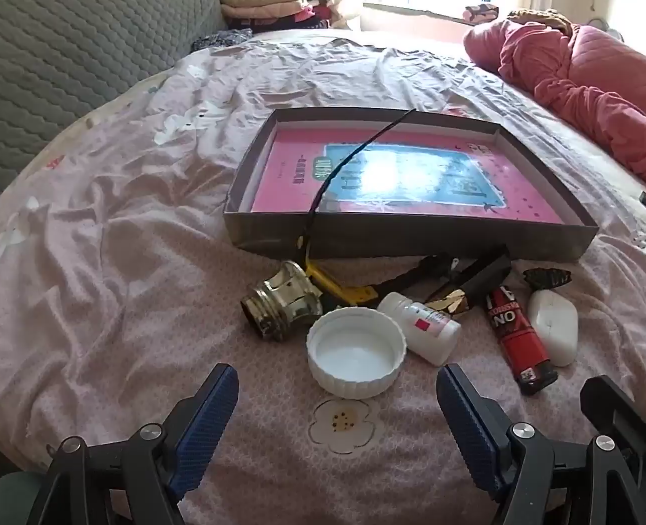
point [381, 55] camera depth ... 67.4 cm
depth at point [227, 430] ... 13.4 cm
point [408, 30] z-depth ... 215.1 cm
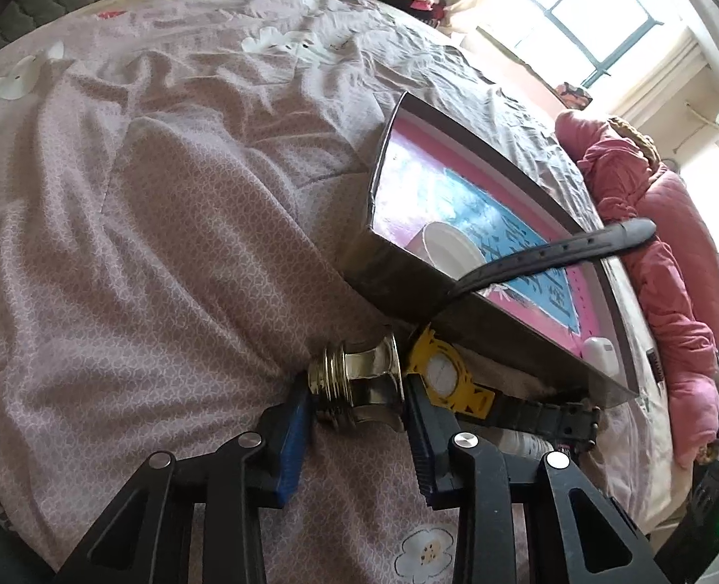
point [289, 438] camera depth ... 7.8 cm
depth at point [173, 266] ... 10.6 cm
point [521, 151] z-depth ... 46.6 cm
